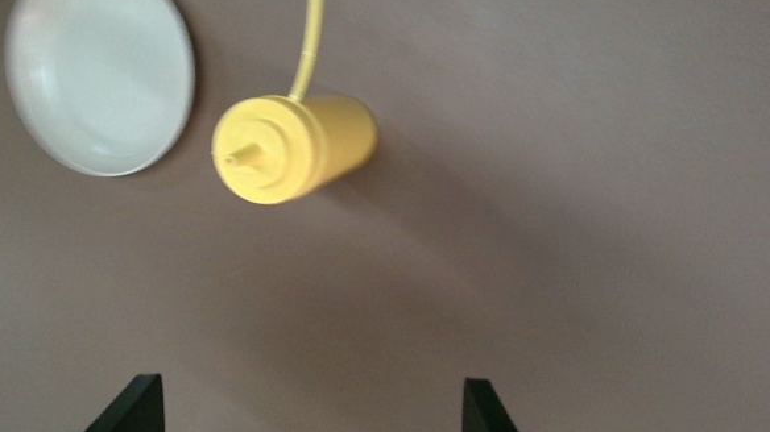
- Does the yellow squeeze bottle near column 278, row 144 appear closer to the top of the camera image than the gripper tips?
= yes
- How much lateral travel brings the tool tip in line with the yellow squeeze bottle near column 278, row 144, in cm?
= 2.8 left
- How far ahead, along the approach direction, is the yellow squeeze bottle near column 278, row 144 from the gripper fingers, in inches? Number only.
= 4.9
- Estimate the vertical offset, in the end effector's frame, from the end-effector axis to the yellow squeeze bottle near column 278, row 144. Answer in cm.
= 7.9 up
